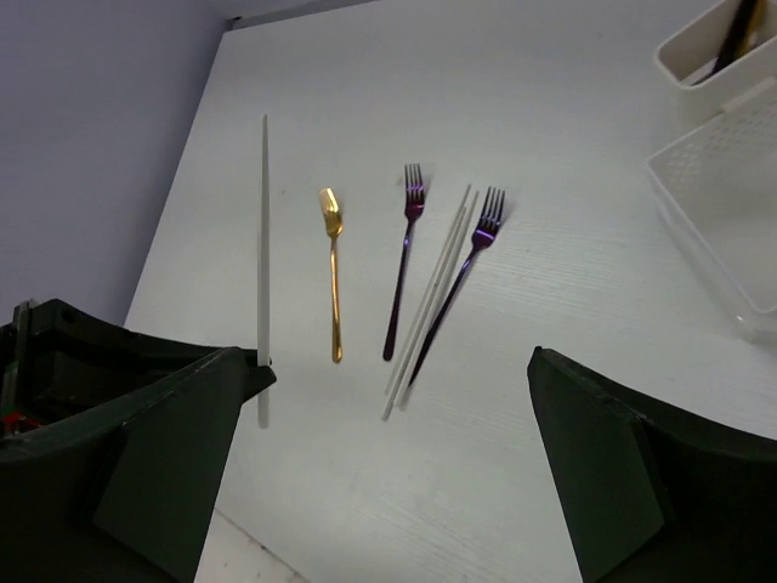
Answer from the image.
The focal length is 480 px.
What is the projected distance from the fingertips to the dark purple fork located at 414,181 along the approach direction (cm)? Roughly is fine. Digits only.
36
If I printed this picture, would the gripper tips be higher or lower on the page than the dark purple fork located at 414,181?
lower
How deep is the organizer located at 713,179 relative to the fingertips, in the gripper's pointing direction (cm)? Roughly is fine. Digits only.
22
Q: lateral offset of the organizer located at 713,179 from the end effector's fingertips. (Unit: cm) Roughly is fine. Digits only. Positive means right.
25
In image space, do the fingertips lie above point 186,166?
no
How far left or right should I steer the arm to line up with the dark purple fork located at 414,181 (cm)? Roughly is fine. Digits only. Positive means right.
3
